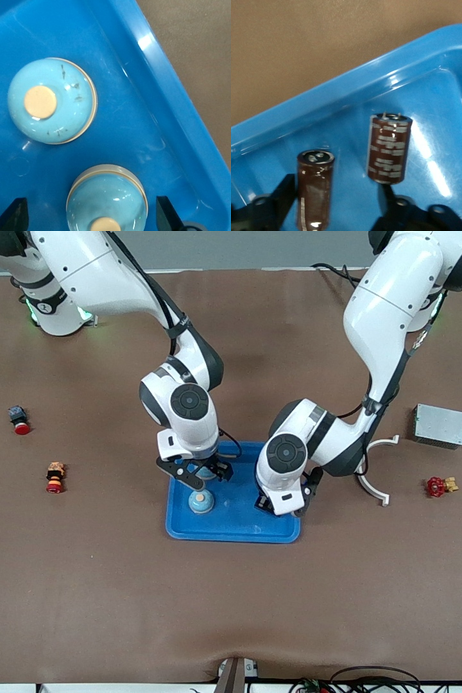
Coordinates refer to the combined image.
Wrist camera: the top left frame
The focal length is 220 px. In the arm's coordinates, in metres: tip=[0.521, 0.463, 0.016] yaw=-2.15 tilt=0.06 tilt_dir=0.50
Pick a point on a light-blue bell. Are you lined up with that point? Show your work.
Light-blue bell: at (106, 213)
Going straight down, the gripper lands at: (91, 200)
Offset right in the picture: about 0.012 m
Offset up in the picture: about 0.002 m
Picture right, in the arm's axes = (cos(yaw), sin(yaw)) = (cos(-2.15), sin(-2.15)) = (-0.547, -0.837)
Picture up, in the arm's axes = (-sin(yaw), cos(yaw)) = (0.837, -0.547)
Move = offset right * picture right + offset up * picture up = 0.012 * (-0.547, -0.837) + 0.002 * (0.837, -0.547) = (-0.005, -0.011) m
New position = tip + move = (0.521, 0.463) + (-0.005, -0.011) = (0.516, 0.452) m
Length of the move = sqrt((-0.005)^2 + (-0.011)^2) = 0.012 m
Lined up (within 0.02 m)? 0.012 < 0.02, so yes
